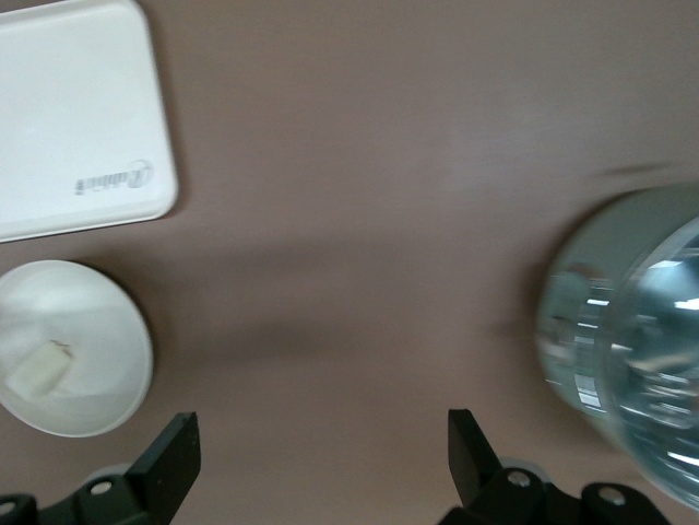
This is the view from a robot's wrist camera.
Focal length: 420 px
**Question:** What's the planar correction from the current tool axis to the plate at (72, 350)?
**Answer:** left by 30.2 cm, then down by 7.3 cm

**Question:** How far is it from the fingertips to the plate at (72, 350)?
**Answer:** approximately 43.6 cm

